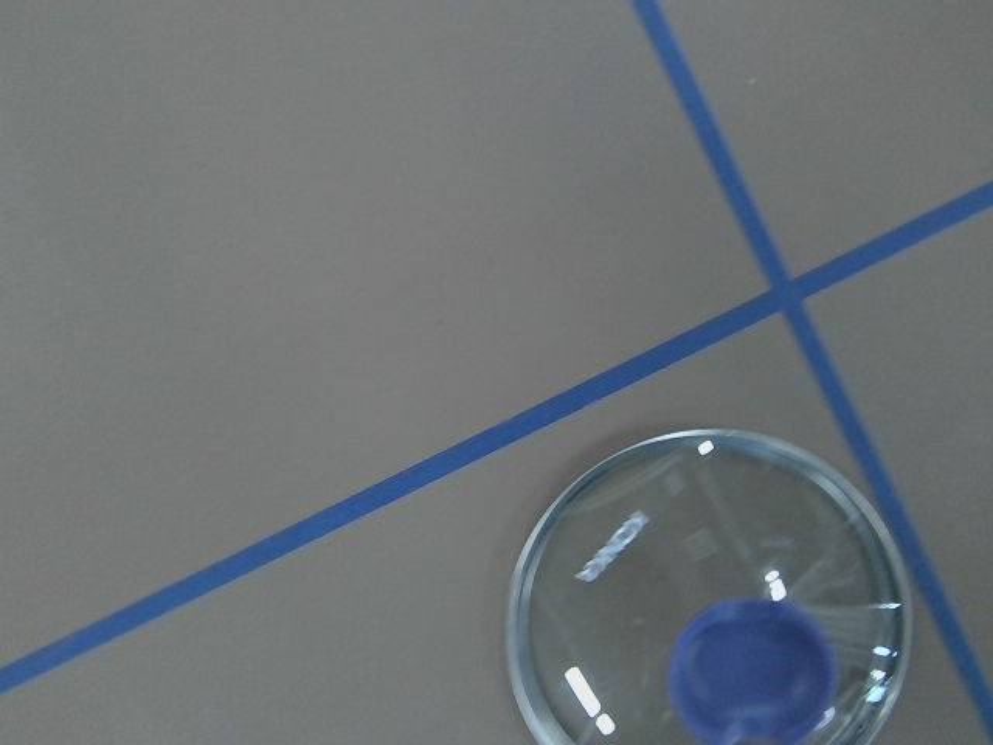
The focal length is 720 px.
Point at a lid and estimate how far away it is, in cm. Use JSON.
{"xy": [708, 593], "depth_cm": 31.4}
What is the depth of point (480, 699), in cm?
31.5
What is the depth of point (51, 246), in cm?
30.1
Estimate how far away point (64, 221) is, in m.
0.301
